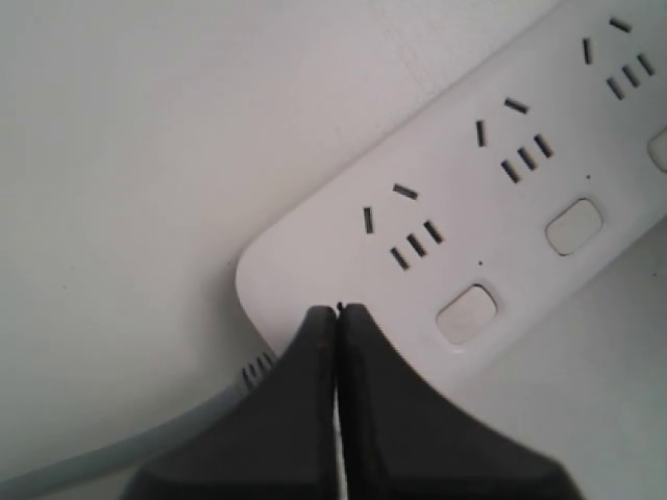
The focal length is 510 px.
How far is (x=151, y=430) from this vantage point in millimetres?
160

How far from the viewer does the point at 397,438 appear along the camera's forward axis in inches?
2.52

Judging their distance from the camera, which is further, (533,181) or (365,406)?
(533,181)

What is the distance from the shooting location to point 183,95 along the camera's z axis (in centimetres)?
16.5

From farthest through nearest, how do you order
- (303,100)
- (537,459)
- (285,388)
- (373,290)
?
1. (303,100)
2. (373,290)
3. (285,388)
4. (537,459)

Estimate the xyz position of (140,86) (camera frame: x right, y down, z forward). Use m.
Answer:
(-0.061, -0.044, 0.164)

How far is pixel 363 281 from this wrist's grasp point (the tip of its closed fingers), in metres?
0.032

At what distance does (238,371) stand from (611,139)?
13.7 centimetres

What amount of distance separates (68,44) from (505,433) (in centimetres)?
19.2

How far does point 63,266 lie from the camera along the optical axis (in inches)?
6.26

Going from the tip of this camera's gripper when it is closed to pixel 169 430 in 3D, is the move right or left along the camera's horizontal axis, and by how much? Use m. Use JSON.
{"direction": "left", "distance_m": 0.052}

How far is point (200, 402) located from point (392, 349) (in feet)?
0.303

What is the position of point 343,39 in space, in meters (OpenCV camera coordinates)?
(0.004, -0.063, 0.173)

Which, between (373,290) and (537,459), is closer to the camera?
(537,459)

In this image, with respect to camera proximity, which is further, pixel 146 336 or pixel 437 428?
pixel 146 336

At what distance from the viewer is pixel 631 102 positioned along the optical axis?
0.159 meters

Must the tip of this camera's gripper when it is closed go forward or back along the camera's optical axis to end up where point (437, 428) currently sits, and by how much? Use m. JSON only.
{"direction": "back", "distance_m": 0.053}

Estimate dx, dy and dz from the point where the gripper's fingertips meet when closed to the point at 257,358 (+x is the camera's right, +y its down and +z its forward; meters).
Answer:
(-0.026, 0.011, 0.047)

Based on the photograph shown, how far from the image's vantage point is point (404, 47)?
174mm

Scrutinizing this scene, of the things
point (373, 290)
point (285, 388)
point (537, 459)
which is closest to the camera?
point (537, 459)

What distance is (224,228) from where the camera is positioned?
16.6 centimetres

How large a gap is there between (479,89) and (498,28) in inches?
1.51

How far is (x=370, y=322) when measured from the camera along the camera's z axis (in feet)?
0.348

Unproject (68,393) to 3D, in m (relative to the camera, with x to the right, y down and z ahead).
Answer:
(-0.081, 0.051, 0.159)

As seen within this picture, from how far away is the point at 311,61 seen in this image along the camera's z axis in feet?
0.561

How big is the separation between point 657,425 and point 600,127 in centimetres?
11.2

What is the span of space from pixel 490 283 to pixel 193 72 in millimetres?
114
